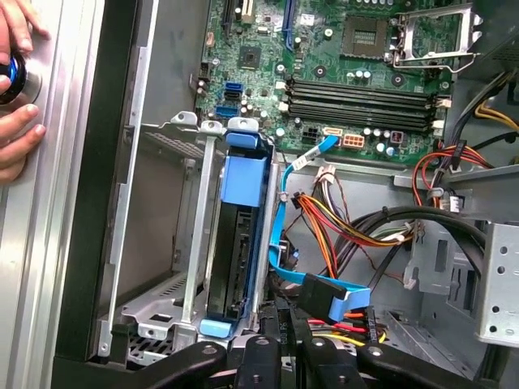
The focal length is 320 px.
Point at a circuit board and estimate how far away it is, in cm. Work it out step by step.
Position in the image: (251, 52)
Opposite edges: (201, 71), (450, 83)
Apparent size = √((450 − 201)² + (83 − 71)²) = 249 px
Real size ≈ 24.6 cm
Depth = focal length × real size / apparent size = 320 × 24.6 / 249 = 31.6 cm
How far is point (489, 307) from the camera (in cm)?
16.3
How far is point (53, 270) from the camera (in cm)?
36.3
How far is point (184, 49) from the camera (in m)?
0.292
